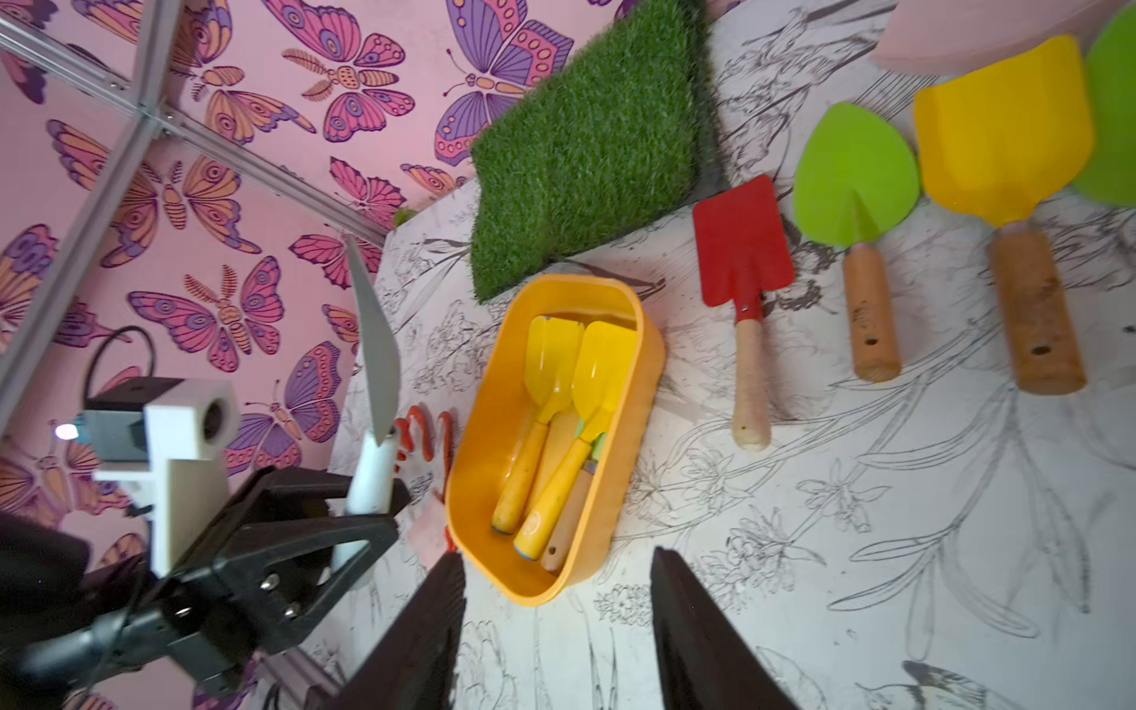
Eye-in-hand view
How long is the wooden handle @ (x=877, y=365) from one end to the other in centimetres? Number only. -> 8.7
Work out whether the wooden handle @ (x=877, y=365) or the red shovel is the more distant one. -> red shovel
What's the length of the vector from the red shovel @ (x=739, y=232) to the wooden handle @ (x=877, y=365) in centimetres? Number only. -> 14.2
